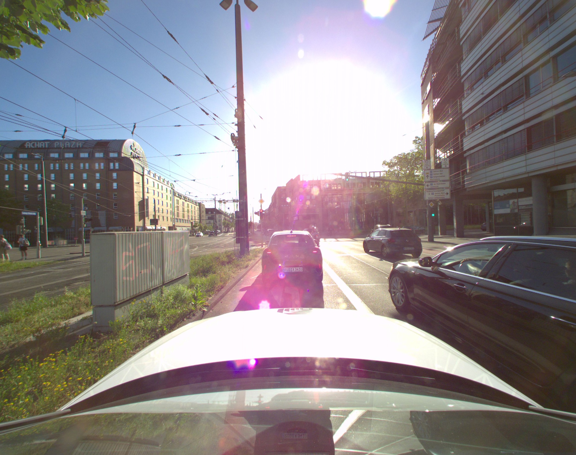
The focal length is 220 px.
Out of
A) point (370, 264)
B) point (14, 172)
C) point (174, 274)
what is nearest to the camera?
point (174, 274)

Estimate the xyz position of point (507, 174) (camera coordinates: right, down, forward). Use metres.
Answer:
(14.81, -3.55, 14.85)

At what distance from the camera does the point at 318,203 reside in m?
74.8

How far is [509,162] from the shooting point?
576 inches

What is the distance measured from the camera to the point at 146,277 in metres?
3.91

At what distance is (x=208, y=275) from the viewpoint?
689 cm

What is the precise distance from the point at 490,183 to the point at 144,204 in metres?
77.6

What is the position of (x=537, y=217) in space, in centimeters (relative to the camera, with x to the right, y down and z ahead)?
(1527, -55, 1340)

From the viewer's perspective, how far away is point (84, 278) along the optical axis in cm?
838

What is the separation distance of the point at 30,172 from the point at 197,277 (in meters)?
87.5

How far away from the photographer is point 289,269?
18.4 feet

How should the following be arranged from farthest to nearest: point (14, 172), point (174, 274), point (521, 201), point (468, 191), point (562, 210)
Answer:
point (14, 172)
point (468, 191)
point (521, 201)
point (562, 210)
point (174, 274)

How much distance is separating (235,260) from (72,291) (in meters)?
4.83

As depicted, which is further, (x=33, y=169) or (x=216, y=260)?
(x=33, y=169)

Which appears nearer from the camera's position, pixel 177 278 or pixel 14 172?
pixel 177 278

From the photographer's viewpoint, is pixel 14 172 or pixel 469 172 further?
pixel 14 172

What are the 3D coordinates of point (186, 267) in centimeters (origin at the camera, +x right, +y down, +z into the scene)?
(-264, 102, 541)

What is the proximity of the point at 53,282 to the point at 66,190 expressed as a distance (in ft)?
243

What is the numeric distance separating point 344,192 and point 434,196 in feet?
180

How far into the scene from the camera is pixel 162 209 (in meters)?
78.8

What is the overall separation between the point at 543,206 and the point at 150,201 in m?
83.7

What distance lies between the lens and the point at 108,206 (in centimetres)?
5952

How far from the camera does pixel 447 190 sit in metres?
20.1
